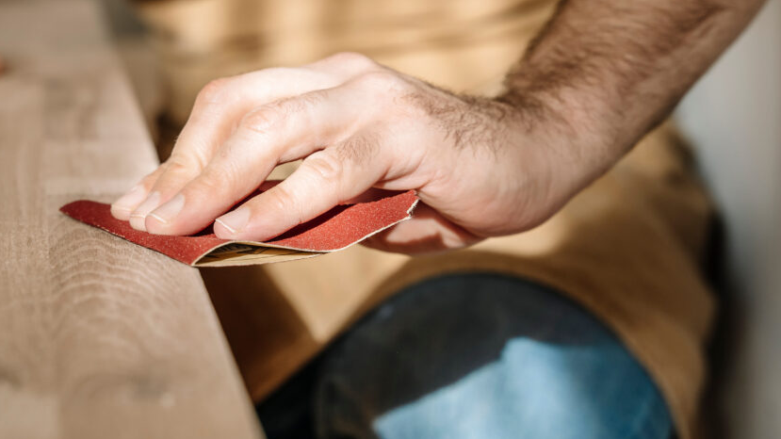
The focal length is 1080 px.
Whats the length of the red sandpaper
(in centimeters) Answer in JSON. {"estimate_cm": 13.0}
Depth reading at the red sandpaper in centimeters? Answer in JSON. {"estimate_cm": 39.9}
